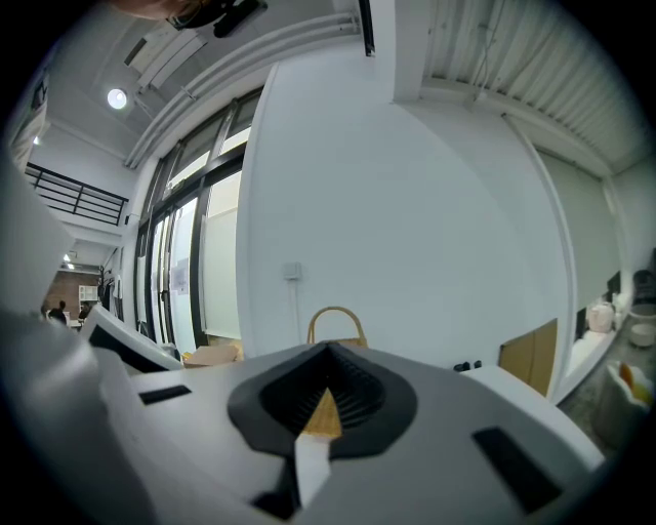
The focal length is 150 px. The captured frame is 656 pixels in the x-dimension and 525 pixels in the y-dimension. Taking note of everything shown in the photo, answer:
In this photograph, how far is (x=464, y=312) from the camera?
1.875 feet

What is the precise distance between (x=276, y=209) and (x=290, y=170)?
27.1 cm

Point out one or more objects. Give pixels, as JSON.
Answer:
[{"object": "basket handle", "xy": [331, 309]}]

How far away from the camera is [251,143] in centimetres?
97.0

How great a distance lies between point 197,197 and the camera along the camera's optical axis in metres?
1.419

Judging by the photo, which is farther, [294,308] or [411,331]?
[294,308]

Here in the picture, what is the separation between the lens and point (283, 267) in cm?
77.0

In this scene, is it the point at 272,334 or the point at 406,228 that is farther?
the point at 272,334

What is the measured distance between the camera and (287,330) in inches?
29.42

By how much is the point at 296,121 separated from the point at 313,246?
3.350 feet

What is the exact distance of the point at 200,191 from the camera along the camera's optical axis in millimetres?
1401

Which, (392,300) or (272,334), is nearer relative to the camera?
(392,300)

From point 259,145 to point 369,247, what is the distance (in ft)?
3.723

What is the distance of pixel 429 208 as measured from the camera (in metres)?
0.665

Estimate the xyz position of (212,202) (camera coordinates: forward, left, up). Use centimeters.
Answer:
(144.1, 133.1, 70.2)

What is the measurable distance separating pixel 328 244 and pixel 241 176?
2.731ft

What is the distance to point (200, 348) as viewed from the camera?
2.317 ft

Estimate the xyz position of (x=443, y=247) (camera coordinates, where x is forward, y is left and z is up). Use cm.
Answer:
(63.2, -53.4, 7.8)
